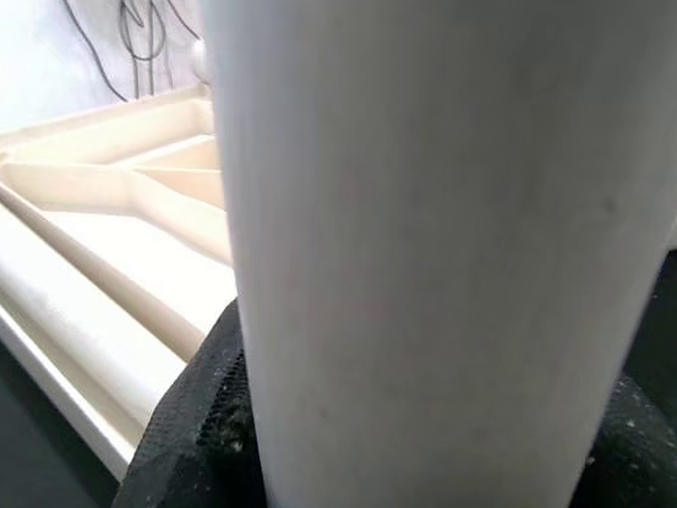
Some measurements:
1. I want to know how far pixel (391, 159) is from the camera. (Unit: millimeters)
Pixel (391, 159) sits about 42mm away.
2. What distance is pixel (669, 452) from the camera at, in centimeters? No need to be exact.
The camera is 6cm from pixel (669, 452).
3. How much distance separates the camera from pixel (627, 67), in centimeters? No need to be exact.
4cm, roughly.
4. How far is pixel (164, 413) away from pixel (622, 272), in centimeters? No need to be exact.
It comes to 5cm.
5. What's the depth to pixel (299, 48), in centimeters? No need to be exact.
About 4cm.
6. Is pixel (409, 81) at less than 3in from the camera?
Yes
